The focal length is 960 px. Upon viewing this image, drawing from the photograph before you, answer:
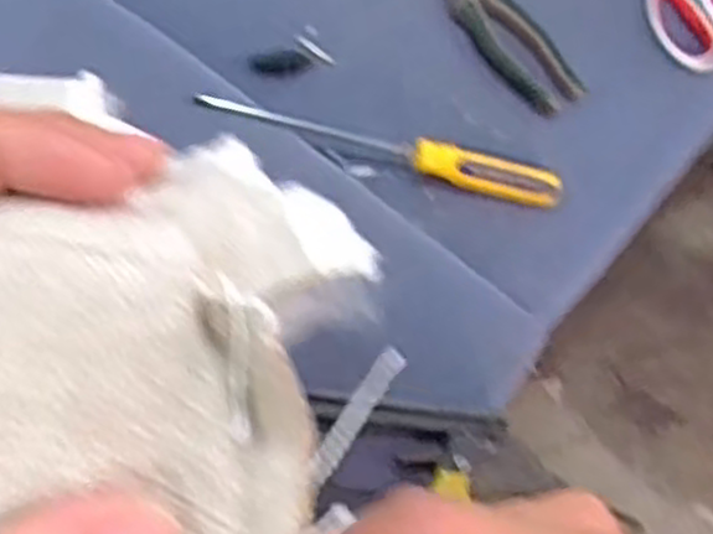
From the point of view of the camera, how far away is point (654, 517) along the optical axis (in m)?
1.51

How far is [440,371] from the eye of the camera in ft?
2.31

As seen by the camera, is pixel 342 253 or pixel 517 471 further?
pixel 517 471

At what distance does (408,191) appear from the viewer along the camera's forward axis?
75.0 cm

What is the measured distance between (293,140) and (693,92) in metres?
0.37

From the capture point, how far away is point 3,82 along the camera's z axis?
416 mm

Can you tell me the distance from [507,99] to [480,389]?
0.26m

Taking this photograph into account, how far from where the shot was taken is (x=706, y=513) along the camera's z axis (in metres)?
1.51

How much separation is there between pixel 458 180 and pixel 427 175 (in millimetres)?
28

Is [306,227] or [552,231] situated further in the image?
[552,231]

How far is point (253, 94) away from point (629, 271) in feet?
3.36

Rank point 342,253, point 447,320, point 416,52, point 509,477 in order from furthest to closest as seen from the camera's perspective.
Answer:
point 509,477 → point 416,52 → point 447,320 → point 342,253

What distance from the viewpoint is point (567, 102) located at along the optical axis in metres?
0.81

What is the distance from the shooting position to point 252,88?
758 millimetres

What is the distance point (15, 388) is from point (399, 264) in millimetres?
580

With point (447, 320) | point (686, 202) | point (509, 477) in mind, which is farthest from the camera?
point (686, 202)

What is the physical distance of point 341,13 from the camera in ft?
2.66

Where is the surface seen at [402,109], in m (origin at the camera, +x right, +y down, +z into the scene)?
(0.036, -0.127, 0.784)

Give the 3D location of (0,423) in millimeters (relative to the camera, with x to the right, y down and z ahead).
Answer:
(-58, 26, 152)

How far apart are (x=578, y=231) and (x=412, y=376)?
0.18 metres

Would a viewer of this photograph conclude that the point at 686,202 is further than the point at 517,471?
Yes

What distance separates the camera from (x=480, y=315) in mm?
706

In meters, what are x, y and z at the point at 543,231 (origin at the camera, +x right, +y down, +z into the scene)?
(0.142, -0.028, 0.754)
